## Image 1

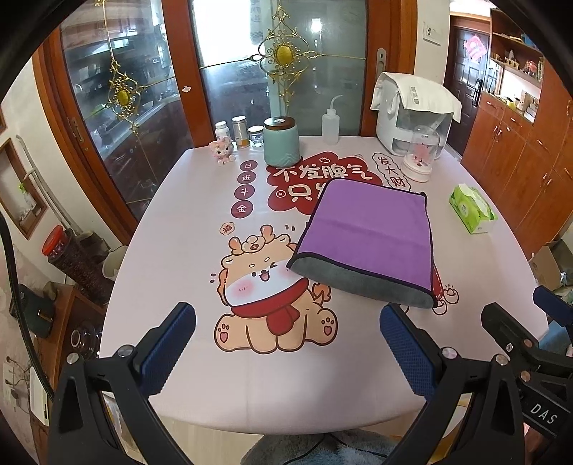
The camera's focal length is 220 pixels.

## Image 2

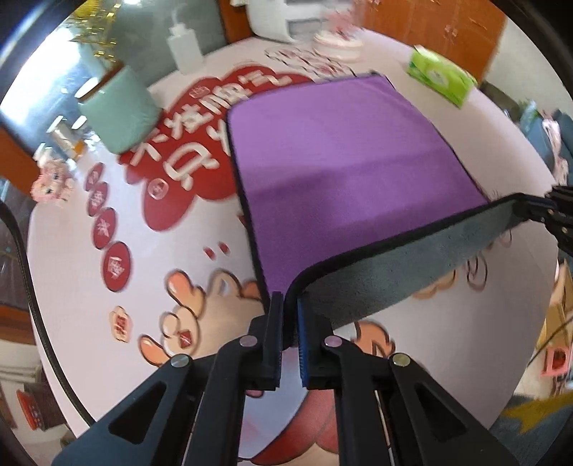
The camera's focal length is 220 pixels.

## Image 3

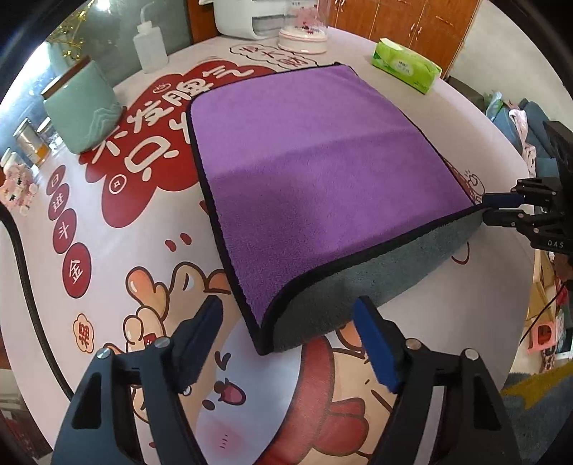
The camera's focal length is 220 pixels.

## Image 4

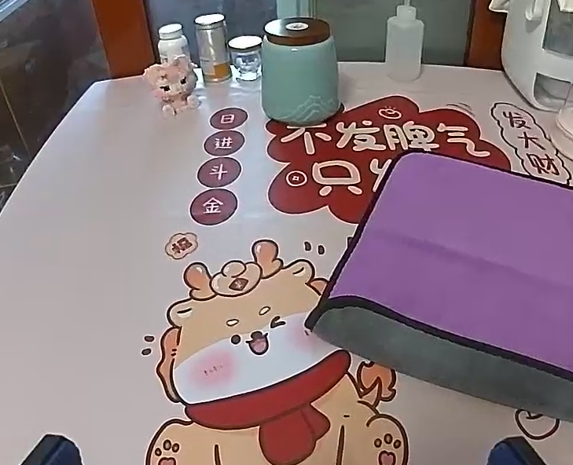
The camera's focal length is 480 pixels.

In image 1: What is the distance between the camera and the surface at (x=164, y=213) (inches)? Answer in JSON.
{"estimate_in": 21.9}
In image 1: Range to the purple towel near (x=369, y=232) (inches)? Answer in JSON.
{"estimate_in": 18.2}
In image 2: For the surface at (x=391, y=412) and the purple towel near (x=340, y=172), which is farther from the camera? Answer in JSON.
{"estimate": "purple towel near (x=340, y=172)"}
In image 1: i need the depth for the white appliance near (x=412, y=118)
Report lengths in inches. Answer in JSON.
{"estimate_in": 21.9}
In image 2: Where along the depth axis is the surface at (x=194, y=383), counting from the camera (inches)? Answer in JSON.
{"estimate_in": 2.4}
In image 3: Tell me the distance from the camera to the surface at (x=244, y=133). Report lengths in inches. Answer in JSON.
{"estimate_in": 8.5}
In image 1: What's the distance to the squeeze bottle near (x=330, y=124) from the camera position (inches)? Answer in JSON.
{"estimate_in": 26.7}
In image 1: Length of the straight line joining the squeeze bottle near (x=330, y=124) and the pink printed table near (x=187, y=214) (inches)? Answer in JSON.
{"estimate_in": 22.0}
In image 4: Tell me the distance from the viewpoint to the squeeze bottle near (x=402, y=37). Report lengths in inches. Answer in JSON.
{"estimate_in": 29.4}
